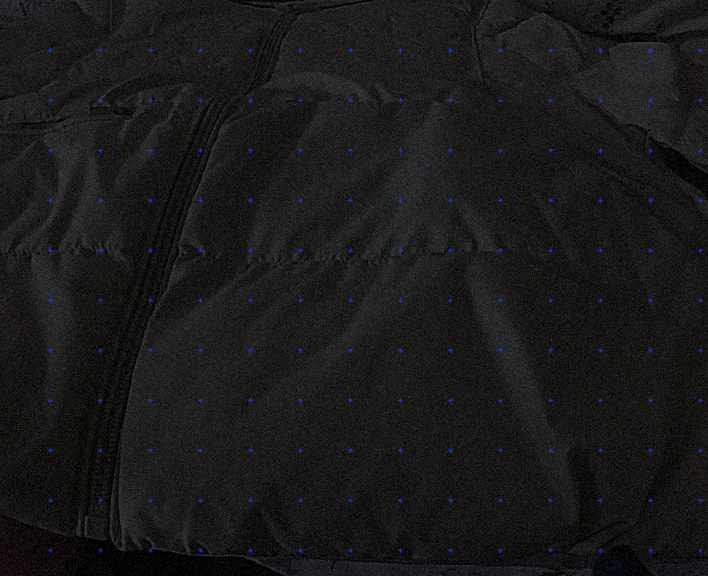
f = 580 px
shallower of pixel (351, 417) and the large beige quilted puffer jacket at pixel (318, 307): pixel (351, 417)
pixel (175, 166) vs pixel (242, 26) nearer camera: pixel (175, 166)
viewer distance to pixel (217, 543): 13.1 cm
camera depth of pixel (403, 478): 13.5 cm
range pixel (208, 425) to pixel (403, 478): 5.2 cm
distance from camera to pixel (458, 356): 15.5 cm
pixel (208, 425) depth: 14.3 cm
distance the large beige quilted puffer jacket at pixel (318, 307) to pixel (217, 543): 7.2 cm
